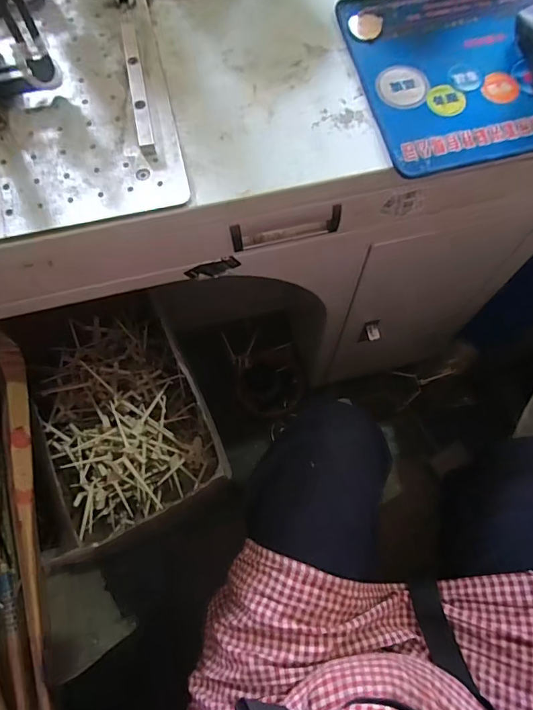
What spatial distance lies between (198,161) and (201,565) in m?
0.793

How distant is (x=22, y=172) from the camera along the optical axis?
1.321ft

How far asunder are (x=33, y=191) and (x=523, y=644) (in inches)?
24.31

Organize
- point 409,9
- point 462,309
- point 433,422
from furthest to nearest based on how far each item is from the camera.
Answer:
point 433,422
point 462,309
point 409,9

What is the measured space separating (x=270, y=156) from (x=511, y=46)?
0.863 feet

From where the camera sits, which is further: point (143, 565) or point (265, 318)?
point (265, 318)

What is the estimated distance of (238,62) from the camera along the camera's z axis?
454mm

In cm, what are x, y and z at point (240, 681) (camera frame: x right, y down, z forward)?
(-2.6, 32.9, 41.9)

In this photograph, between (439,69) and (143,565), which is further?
(143,565)

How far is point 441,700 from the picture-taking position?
374 mm

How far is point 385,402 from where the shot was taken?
104.0cm

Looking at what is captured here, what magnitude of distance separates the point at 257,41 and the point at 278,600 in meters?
0.548

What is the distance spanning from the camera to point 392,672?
38.2 cm

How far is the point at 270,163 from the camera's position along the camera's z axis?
40.9 cm

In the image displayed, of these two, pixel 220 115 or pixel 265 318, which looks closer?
pixel 220 115

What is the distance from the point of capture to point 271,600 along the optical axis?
1.406 feet

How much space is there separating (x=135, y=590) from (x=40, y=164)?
779 mm

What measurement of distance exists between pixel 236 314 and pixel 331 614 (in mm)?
733

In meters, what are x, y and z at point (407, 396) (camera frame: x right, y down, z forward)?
(0.345, 0.105, 1.064)

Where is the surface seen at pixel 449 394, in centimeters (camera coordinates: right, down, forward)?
(44.8, 10.0, 106.2)

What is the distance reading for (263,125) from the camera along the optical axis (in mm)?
426

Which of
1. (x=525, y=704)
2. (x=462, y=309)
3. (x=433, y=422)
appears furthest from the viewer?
(x=433, y=422)

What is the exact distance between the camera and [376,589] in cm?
46.5
